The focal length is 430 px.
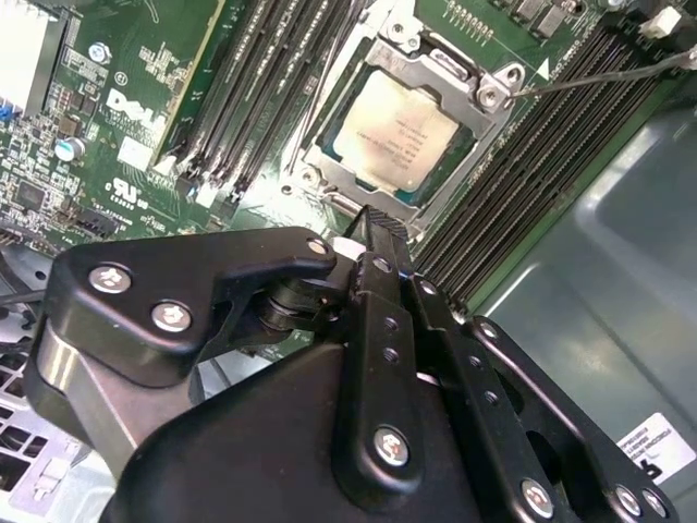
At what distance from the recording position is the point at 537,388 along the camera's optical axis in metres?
0.108

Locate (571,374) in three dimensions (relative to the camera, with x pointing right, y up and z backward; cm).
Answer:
(8.7, -4.5, -16.5)

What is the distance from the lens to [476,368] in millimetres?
95

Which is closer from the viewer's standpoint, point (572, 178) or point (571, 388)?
point (571, 388)

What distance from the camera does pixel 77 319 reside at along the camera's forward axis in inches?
2.65

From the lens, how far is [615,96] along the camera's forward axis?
0.184 m

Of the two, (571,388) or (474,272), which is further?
(474,272)

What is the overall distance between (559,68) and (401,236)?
0.101m

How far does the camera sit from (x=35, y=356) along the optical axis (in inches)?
3.03

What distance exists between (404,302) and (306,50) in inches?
4.44

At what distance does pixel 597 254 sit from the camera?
183 mm

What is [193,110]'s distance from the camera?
17.4 centimetres

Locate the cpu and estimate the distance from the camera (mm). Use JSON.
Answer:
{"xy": [403, 131], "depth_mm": 184}

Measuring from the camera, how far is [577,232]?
0.199m

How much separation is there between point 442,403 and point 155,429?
5.6cm

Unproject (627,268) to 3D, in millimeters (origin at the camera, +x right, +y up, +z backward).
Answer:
(109, -4, -166)

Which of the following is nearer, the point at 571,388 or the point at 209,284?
the point at 209,284

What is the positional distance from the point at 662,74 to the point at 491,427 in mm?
182
